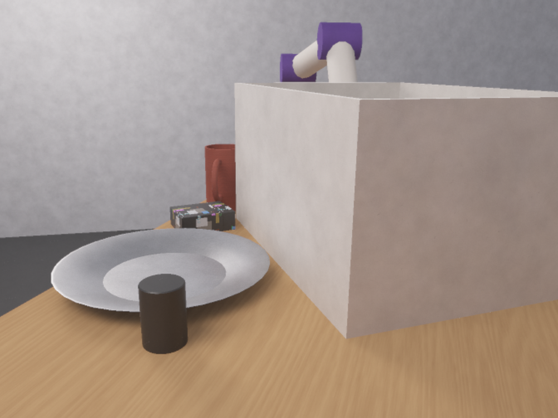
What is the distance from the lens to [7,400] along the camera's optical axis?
1.219 feet

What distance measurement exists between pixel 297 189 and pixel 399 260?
0.477ft

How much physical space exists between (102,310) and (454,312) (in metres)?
0.361

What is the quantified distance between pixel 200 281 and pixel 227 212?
198mm

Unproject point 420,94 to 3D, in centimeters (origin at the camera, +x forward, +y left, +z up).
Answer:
(80.1, -22.9, 18.6)

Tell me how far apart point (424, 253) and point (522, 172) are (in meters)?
0.127

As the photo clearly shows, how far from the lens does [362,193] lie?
426 mm

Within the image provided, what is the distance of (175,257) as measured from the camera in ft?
2.107

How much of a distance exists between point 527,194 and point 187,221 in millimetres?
450

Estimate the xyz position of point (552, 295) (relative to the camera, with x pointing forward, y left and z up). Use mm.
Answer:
(544, -301, -95)

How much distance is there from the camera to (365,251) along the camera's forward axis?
1.456ft

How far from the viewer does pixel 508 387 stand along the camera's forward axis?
1.298 feet

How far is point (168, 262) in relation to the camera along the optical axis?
24.64 inches

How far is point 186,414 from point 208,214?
40.7 cm

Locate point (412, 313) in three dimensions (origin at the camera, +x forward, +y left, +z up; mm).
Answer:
(482, -130, -102)

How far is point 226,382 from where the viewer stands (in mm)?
397

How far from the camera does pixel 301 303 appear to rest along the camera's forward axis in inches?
20.94

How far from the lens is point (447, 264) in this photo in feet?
1.575
